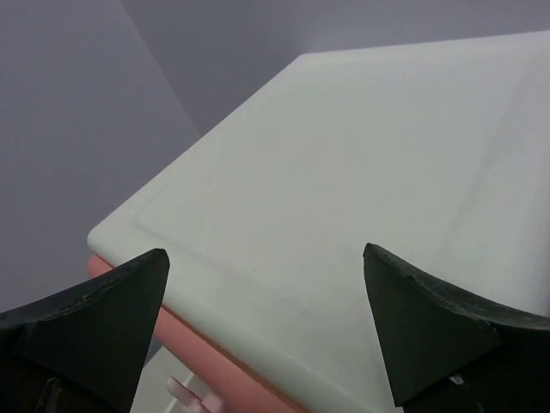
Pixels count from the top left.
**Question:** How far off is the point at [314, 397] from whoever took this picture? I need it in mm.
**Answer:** 150

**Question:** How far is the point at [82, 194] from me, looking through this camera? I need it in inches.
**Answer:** 24.4

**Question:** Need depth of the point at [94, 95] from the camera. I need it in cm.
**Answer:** 59.6

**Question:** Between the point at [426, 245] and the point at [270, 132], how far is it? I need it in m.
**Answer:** 0.195

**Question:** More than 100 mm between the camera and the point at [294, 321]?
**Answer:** yep

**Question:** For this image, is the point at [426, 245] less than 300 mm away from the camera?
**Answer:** yep

